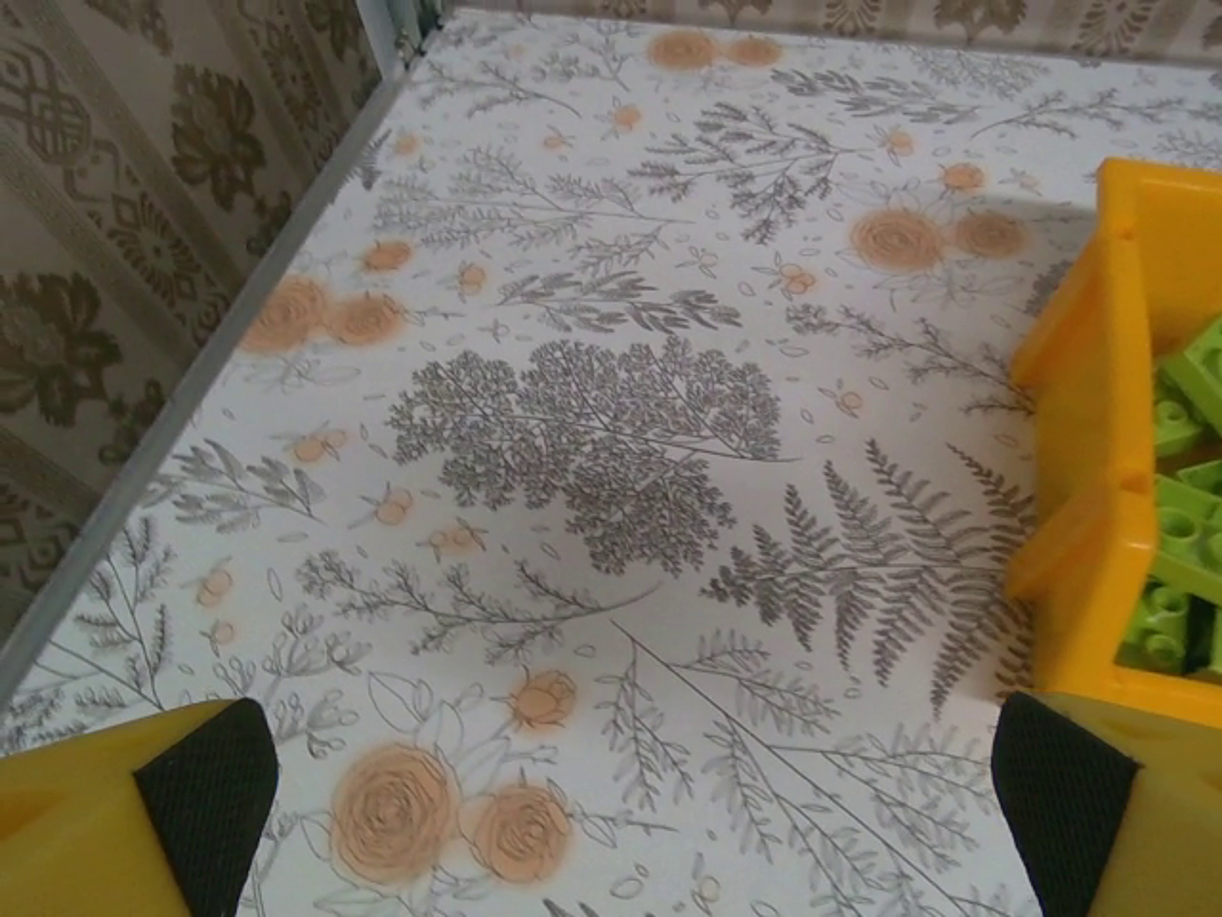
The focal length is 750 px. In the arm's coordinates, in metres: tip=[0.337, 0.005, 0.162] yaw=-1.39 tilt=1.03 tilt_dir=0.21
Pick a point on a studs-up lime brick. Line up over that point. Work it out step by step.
Studs-up lime brick: pixel (1177, 430)
Where the gripper would land: (650, 848)
Error right in the image ≈ 0.185 m
Error up in the image ≈ 0.124 m
Image right, in the arm's axes = (cos(yaw), sin(yaw)) = (cos(-1.39), sin(-1.39)) = (0.180, -0.984)
Image up, in the arm's axes = (-sin(yaw), cos(yaw)) = (0.984, 0.180)
Move = error right × image right + error up × image up = 0.185 × (0.180, -0.984) + 0.124 × (0.984, 0.180) = (0.155, -0.160) m
Goal = tip + move = (0.337, 0.005) + (0.155, -0.160) = (0.492, -0.155) m
Length of the move = √(0.155² + (-0.160)²) = 0.223 m
Lined up before moving (within 0.02 m)? 0.223 ≥ 0.02, so no
